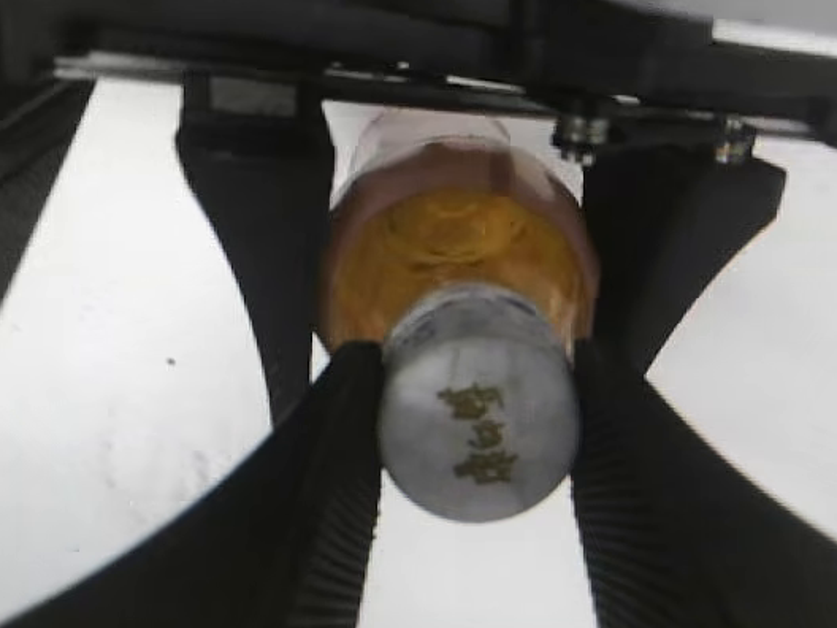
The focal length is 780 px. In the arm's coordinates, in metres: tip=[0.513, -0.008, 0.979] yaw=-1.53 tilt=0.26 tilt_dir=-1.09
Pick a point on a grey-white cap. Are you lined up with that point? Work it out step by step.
Grey-white cap: pixel (482, 424)
Where the gripper would land: (481, 407)
Error right in the image ≈ -0.004 m
Error up in the image ≈ 0.005 m, ignoring height (the point only appears below the landing spot because of the viewpoint)
Image right, in the arm's axes = (cos(yaw), sin(yaw)) = (cos(-1.53), sin(-1.53)) = (0.041, -0.999)
Image up, in the arm's axes = (-sin(yaw), cos(yaw)) = (0.999, 0.041)
Move = error right * image right + error up * image up = -0.004 * (0.041, -0.999) + 0.005 * (0.999, 0.041) = (0.005, 0.004) m
New position = tip + move = (0.513, -0.008) + (0.005, 0.004) = (0.518, -0.004) m
Length of the move = sqrt(0.005^2 + 0.004^2) = 0.006 m
Lined up (within 0.02 m)? 0.006 < 0.02, so yes
